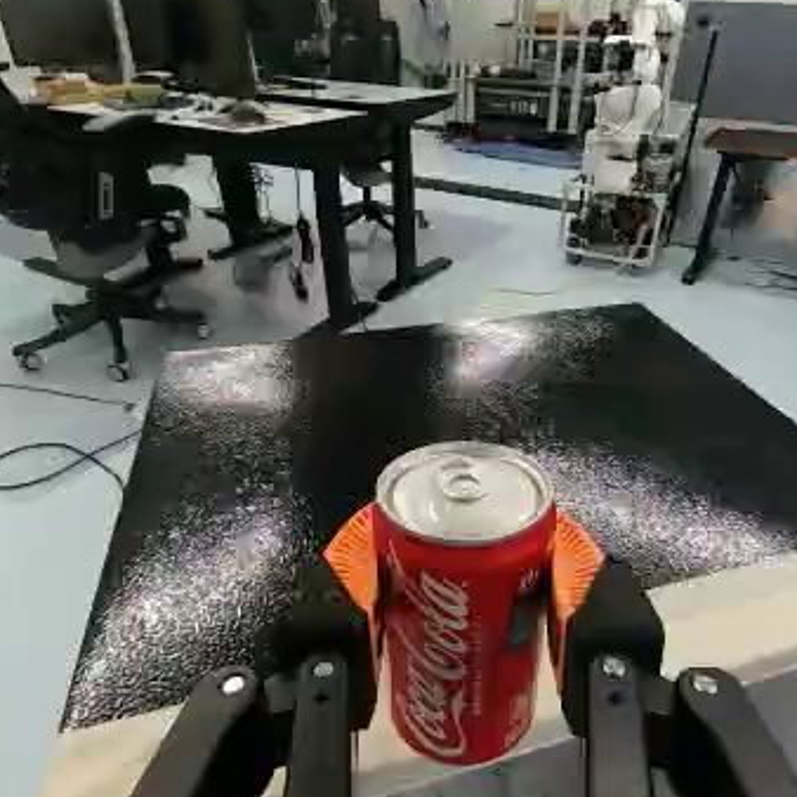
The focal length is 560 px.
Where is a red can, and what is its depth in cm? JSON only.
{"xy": [468, 512], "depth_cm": 16.8}
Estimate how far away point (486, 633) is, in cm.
17.5
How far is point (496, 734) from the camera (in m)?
0.202
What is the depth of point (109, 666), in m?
0.261
